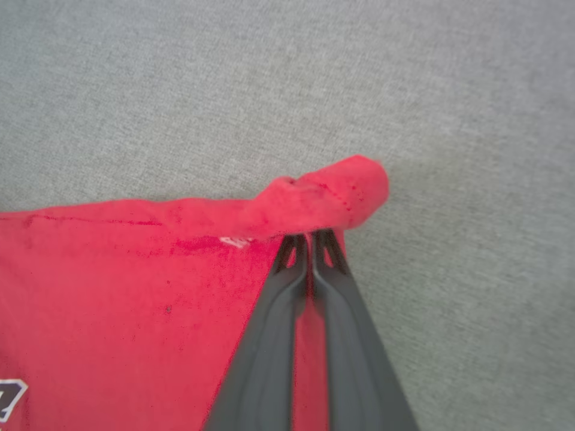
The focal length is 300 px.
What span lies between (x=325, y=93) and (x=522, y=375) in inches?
6.66

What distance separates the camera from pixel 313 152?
158mm

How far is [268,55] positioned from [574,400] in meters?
0.234

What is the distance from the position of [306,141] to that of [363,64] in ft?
0.184

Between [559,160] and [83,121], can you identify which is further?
[83,121]

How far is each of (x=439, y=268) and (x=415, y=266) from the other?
0.011 m

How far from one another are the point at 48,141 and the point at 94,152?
4.0 centimetres

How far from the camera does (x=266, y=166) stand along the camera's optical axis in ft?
0.531

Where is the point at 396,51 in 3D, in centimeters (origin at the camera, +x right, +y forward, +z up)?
(6.1, 16.0, 9.3)

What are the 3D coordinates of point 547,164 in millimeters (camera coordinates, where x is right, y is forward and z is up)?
(128, 133, 25)

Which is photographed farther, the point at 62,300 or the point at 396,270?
the point at 62,300

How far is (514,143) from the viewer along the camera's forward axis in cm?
13.8

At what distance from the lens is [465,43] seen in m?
0.154

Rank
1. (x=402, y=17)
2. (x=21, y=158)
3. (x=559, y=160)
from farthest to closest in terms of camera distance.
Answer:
(x=21, y=158) → (x=402, y=17) → (x=559, y=160)

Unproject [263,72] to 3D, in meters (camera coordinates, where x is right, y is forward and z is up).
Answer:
(-0.014, 0.174, 0.085)

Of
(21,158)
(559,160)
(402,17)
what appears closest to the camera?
(559,160)

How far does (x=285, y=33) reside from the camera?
6.96 inches

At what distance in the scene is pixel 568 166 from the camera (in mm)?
131

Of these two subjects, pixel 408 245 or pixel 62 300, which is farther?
pixel 62 300

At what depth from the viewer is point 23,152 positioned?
0.204m

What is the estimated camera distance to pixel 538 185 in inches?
5.21

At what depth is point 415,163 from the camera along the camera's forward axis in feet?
0.478

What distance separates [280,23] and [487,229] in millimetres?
167
